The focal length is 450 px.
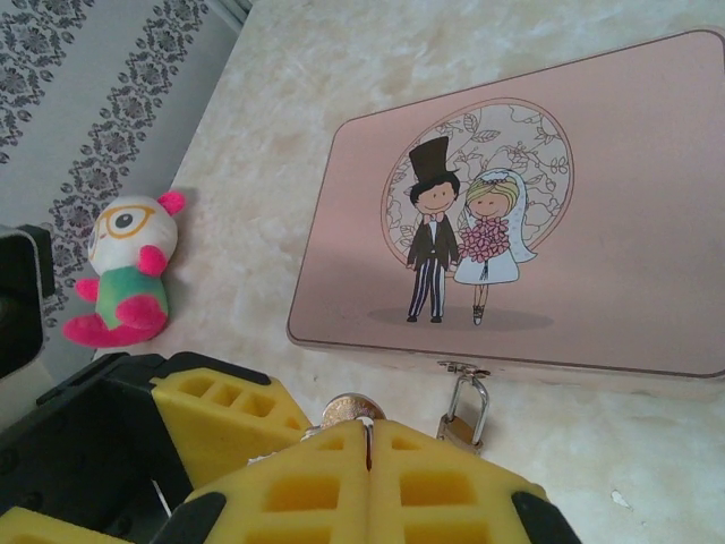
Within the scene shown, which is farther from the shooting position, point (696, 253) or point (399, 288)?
point (399, 288)

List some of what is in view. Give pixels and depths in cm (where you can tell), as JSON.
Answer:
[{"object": "small metal key", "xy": [356, 410]}, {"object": "pink tin box", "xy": [634, 170], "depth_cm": 21.4}, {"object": "tiny brass padlock", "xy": [463, 417], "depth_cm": 30.4}]

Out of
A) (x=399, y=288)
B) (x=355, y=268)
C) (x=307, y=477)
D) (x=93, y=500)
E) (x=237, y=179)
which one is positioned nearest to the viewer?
(x=307, y=477)

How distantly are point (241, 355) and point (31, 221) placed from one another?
0.374 metres

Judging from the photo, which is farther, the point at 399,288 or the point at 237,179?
the point at 237,179

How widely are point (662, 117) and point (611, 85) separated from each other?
0.034 m

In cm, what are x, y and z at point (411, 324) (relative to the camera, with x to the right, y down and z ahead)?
(2.8, 2.7, 25.2)

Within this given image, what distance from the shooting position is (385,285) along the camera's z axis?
27.1cm

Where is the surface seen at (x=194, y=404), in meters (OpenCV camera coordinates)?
(-0.055, 0.041, 0.144)

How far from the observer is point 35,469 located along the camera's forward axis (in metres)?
0.128

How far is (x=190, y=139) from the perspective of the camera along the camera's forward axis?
73.0 centimetres

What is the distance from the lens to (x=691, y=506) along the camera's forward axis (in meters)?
0.225

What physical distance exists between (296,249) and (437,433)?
9.27 inches

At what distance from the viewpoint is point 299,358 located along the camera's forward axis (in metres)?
0.402

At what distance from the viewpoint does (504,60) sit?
1.283 ft

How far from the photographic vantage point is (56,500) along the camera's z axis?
0.436 feet

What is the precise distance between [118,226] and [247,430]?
47.6 centimetres

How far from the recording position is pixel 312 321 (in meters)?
0.292
